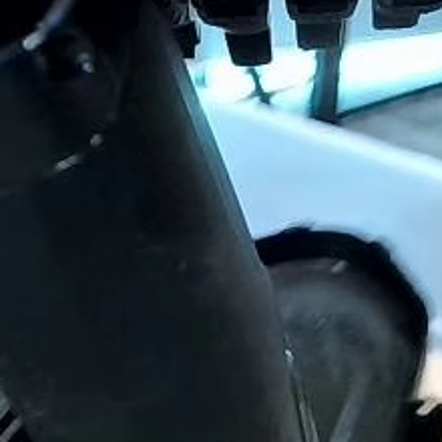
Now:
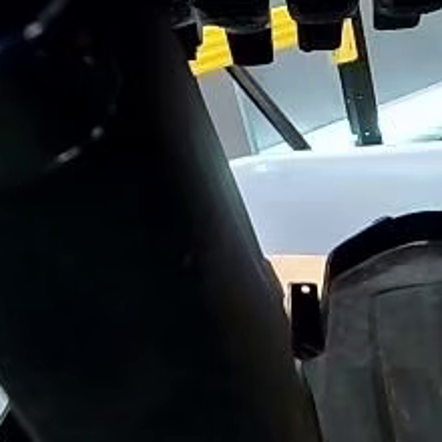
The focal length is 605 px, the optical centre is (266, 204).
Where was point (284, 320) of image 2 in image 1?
on the gripper
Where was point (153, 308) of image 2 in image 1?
on the gripper
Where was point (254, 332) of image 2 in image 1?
on the gripper
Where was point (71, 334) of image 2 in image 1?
on the gripper
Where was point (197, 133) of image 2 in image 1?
on the gripper
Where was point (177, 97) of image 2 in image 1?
on the gripper
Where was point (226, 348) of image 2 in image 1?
on the gripper
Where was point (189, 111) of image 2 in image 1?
on the gripper
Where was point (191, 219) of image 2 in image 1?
on the gripper
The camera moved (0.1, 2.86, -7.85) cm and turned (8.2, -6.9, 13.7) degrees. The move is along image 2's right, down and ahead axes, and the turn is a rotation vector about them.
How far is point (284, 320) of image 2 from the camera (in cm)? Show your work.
Match in image 1: it moves with the camera, so can't triangulate
Estimated depth ≈ 7.8 cm
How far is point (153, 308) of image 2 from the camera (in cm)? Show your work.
Match in image 1: it moves with the camera, so can't triangulate
Estimated depth ≈ 6.4 cm
